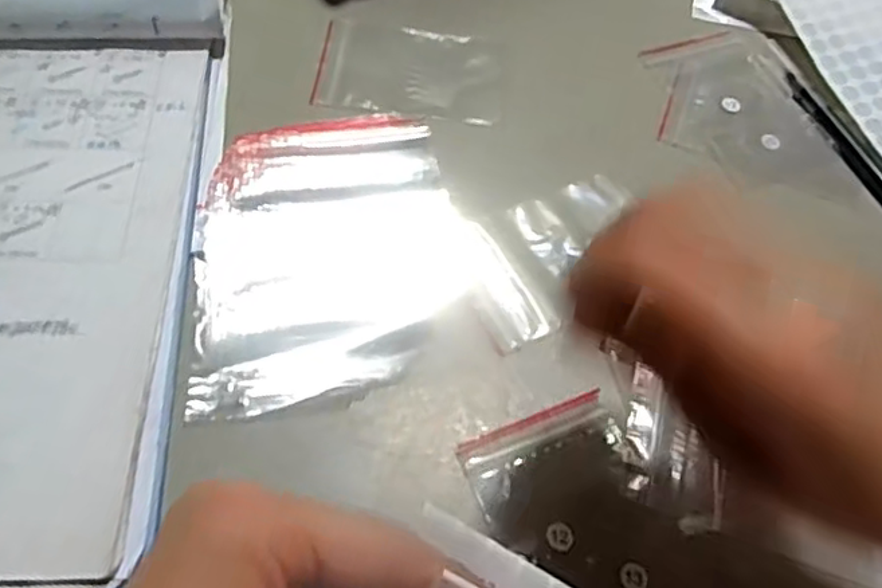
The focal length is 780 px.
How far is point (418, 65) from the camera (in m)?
0.447
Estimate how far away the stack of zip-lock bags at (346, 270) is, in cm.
36.5
